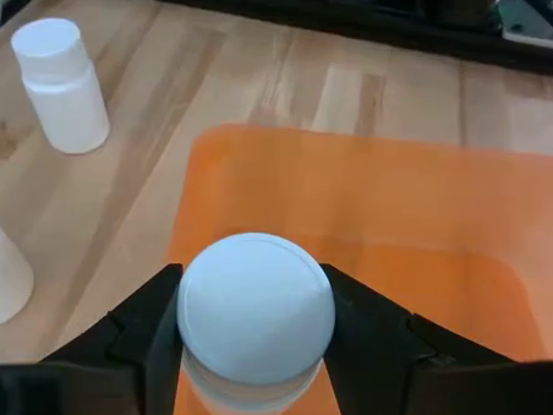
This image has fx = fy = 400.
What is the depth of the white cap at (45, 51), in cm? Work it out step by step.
Actual size: about 3.4 cm
Edges: (18, 61), (81, 40)
Size in pixels = sqrt((81 - 18)^2 + (61 - 40)^2) = 66 px
Distance = focal length * actual size / size in pixels = 400 * 3.4 / 66 = 20.6 cm
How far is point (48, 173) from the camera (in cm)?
24.4
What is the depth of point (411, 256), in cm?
21.5
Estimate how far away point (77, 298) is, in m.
0.20
